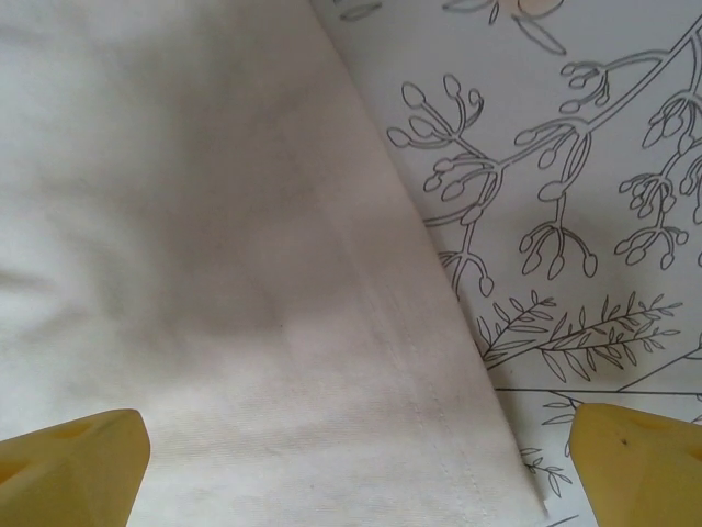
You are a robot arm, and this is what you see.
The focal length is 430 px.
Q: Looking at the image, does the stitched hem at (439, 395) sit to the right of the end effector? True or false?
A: true
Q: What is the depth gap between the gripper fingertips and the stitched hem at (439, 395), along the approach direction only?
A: about 1.5 cm
